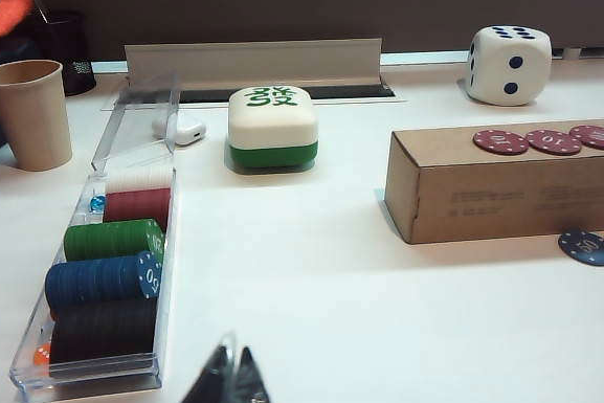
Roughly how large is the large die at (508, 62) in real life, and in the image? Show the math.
Real size ≈ 10.0 cm
Edge pixels: (504, 104), (513, 26)
Size in the image = √((513 − 504)² + (104 − 26)²) = 79 px
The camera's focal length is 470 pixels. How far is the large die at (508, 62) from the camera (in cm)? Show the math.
Depth = focal length × real size ÷ size in the image = 470 × 10.0 ÷ 79 = 59.5 cm
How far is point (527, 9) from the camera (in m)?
0.715
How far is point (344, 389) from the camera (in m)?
0.261
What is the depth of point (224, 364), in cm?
27.7
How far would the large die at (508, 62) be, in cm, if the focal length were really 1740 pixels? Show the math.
Depth = focal length × real size ÷ size in the image = 1740 × 10.0 ÷ 79 = 220.3 cm
